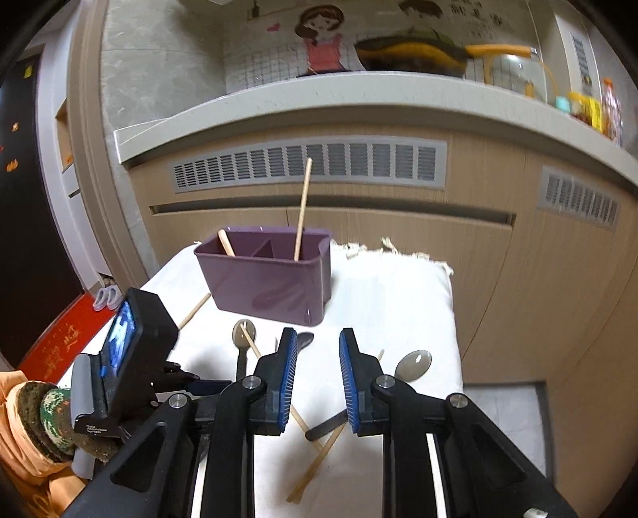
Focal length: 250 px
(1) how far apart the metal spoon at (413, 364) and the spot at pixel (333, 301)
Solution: 16 centimetres
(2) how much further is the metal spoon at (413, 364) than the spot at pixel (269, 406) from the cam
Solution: 18 centimetres
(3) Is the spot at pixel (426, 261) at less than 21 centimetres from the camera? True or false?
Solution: false
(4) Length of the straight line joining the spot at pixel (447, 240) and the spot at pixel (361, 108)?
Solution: 27 centimetres
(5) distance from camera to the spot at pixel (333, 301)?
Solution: 37 centimetres
